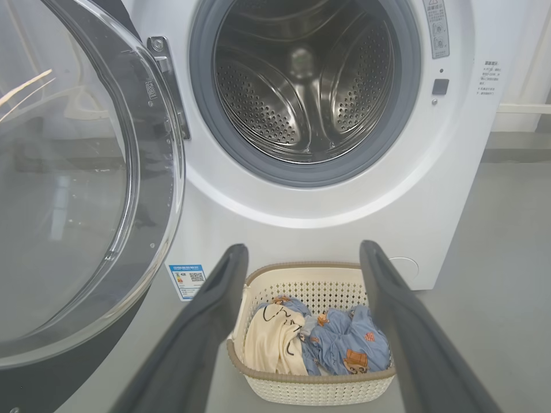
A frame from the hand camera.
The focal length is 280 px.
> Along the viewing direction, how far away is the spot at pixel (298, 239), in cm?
Measured from the camera, the spot at pixel (298, 239) is 55 cm away.
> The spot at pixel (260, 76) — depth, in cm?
Seen from the camera, the spot at pixel (260, 76) lies at a depth of 66 cm.
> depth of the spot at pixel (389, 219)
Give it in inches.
The spot at pixel (389, 219) lies at roughly 20 in from the camera.
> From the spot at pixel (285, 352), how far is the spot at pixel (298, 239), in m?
The vector from the spot at pixel (285, 352) to the spot at pixel (298, 239) has a length of 0.19 m.
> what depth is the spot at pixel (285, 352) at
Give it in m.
From where the picture was taken, the spot at pixel (285, 352) is about 0.47 m away.
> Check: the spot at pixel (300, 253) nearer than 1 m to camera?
Yes
